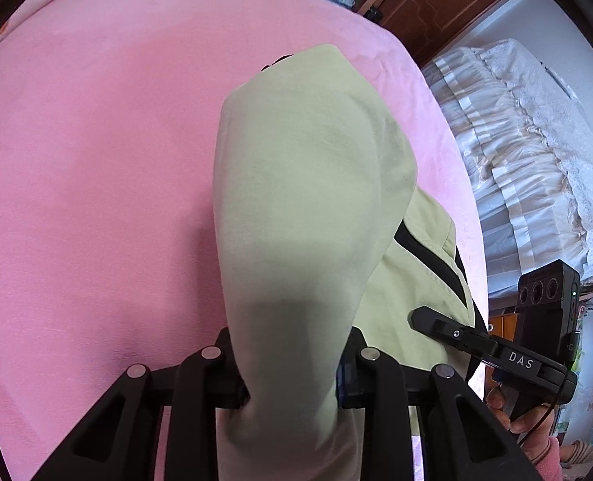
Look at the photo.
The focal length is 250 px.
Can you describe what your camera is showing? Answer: Black gripper jaws hold a pale green piece of fabric over a pink surface, while a second black gripper marked DAS holds it on the right and white ruffled fabric hangs nearby.
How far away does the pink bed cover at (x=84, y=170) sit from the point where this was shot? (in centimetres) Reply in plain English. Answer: Looks like 17.5 cm.
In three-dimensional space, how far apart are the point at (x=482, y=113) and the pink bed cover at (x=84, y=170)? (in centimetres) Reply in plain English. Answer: Around 152.7 cm.
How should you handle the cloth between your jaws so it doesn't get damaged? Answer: Grip it gently and avoid tugging.
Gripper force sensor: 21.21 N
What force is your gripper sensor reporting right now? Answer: 21.21 N
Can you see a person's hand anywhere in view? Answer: Yes, part of a hand is visible at the lower right.
